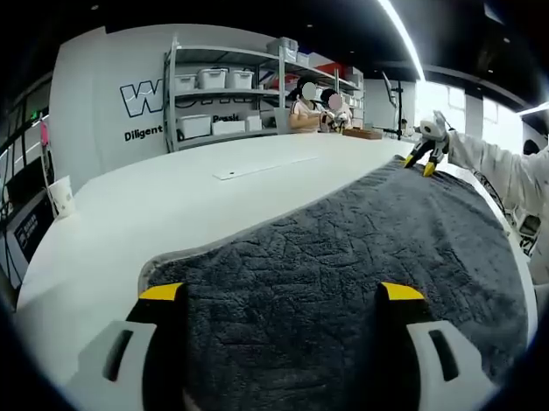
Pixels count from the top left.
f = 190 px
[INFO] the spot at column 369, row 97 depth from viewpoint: 457cm
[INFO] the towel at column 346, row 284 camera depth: 11cm
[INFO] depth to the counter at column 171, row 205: 24cm
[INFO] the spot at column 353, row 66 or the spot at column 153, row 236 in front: The spot at column 153, row 236
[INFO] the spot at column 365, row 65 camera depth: 366cm
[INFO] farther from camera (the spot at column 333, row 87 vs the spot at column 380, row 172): The spot at column 333, row 87
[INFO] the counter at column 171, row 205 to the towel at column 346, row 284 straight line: 24cm
